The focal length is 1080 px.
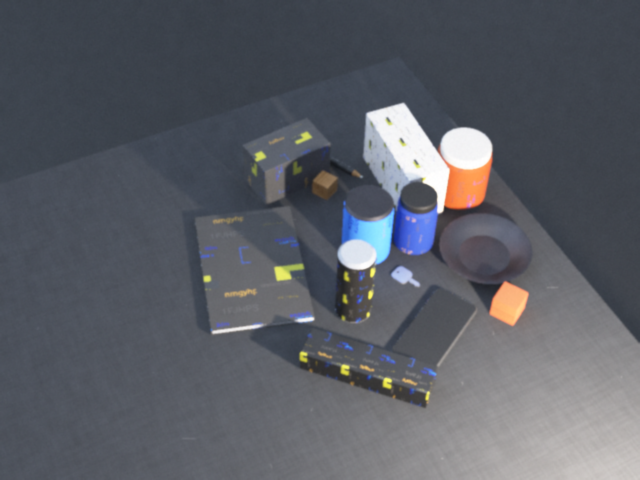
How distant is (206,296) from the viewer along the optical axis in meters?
1.607

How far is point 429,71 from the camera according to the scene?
296.3cm

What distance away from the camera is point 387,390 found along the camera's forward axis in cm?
149.9

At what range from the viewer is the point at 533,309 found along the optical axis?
1615 millimetres

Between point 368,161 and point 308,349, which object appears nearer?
point 308,349

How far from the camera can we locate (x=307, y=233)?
1.703m

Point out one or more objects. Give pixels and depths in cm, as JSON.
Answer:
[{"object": "key", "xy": [404, 276], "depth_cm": 164.7}, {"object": "plate", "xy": [486, 248], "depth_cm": 168.5}]

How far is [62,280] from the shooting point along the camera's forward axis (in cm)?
163.2

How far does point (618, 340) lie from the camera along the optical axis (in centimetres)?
158.1

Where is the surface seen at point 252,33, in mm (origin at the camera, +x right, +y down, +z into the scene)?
(-190, -581, 3053)

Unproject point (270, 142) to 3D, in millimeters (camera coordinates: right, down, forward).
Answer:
(-79, -155, 1723)

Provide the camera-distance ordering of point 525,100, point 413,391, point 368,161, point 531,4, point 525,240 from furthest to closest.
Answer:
point 531,4, point 525,100, point 368,161, point 525,240, point 413,391

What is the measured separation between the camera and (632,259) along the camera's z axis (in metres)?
2.541

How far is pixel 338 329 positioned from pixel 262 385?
145mm

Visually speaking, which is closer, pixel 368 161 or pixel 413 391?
pixel 413 391

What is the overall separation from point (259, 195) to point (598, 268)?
1084mm

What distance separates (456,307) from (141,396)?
475 millimetres

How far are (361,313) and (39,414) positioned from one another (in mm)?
471
